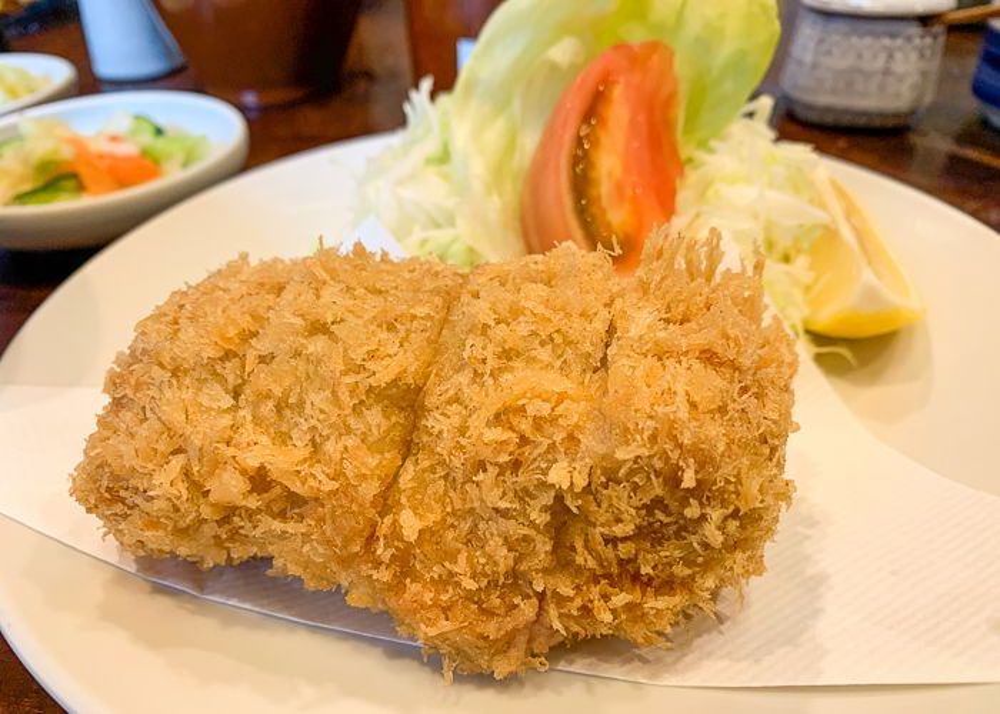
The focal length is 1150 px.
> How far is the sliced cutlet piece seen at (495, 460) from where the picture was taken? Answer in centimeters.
About 20.9 centimeters.
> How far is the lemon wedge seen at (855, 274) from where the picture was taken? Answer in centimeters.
About 30.2 centimeters.
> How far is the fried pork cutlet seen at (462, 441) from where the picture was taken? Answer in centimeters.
About 21.3 centimeters.
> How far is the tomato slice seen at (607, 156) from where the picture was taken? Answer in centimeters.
About 31.6 centimeters.
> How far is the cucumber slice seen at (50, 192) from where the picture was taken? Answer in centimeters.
About 35.4 centimeters.
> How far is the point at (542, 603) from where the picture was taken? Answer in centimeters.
About 21.4 centimeters.
